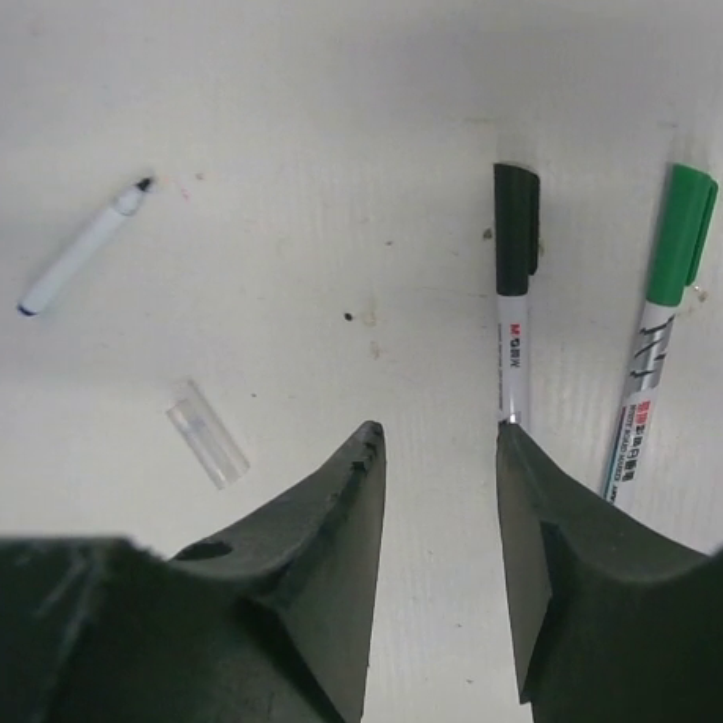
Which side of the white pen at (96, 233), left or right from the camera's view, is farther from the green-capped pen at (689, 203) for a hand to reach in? left
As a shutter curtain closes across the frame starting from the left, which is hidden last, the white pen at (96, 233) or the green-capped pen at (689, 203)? the green-capped pen
